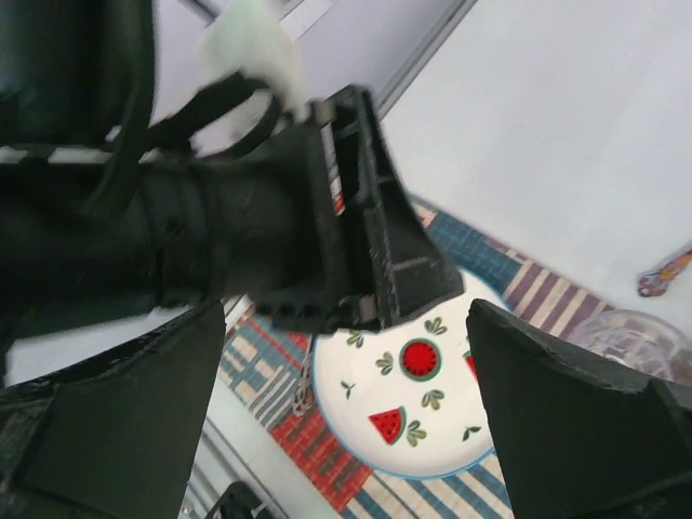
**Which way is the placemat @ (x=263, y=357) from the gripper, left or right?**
Left

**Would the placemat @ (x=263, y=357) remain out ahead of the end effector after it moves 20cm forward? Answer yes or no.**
No

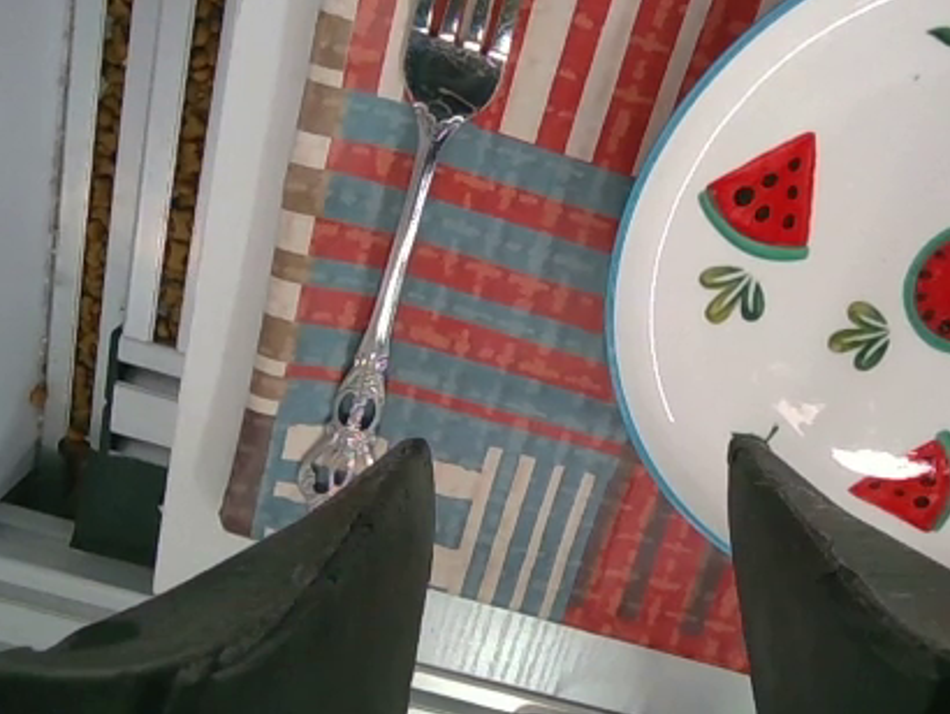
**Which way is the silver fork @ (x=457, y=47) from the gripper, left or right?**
Left

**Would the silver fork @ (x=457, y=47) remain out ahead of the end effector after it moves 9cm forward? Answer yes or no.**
Yes

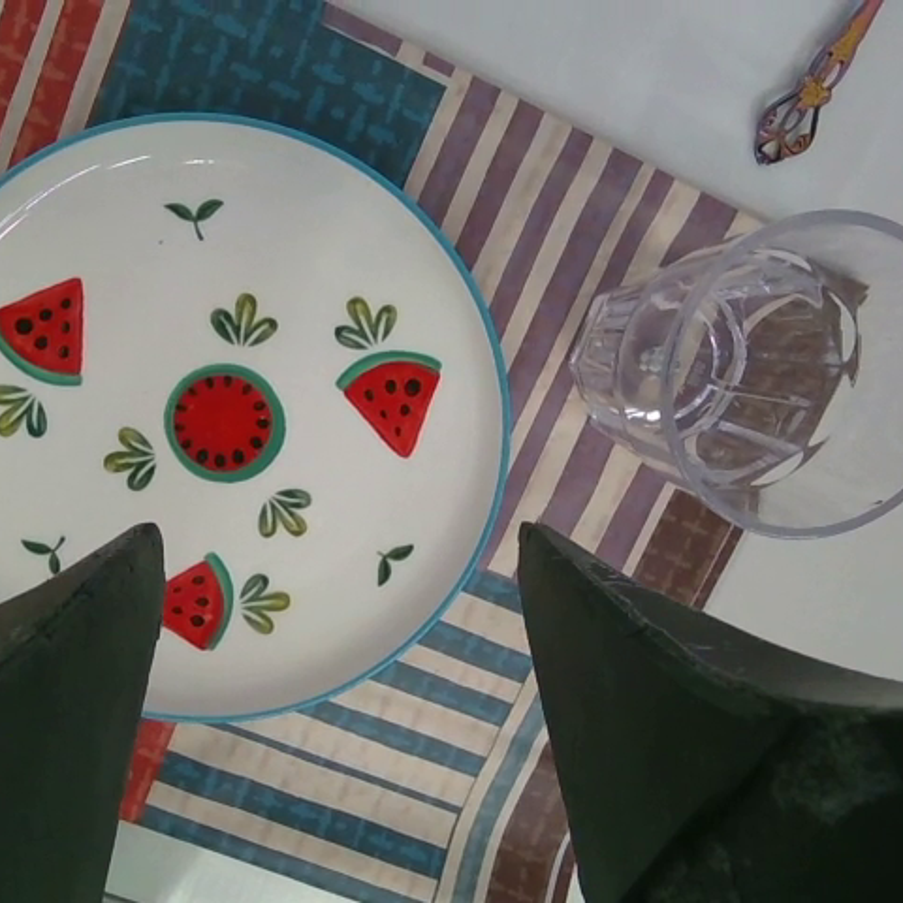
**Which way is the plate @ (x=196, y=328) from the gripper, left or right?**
Left

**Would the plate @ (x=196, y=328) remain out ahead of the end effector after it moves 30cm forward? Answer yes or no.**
No

